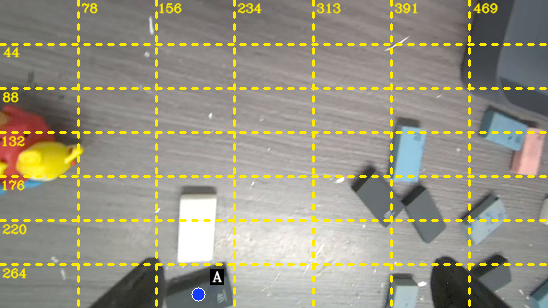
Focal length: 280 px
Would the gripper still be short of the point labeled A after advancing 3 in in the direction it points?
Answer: Nope.
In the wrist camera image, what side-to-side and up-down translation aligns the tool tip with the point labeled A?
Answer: 2.7 in to the left, 4.4 in down.
